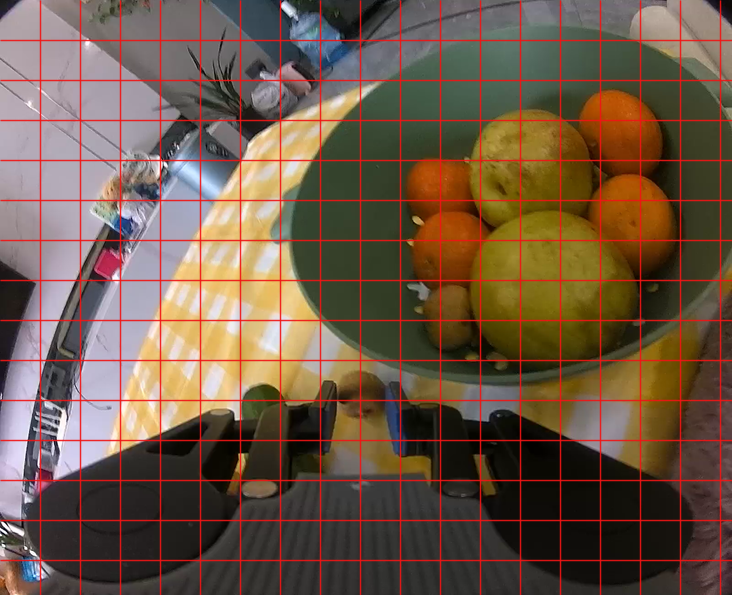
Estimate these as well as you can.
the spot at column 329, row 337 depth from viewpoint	22.0 centimeters
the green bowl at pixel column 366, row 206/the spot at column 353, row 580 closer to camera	the spot at column 353, row 580
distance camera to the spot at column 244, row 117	163.8 centimeters
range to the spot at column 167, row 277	144.4 centimeters
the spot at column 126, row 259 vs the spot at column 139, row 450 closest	the spot at column 139, row 450
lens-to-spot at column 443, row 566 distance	3.8 centimeters
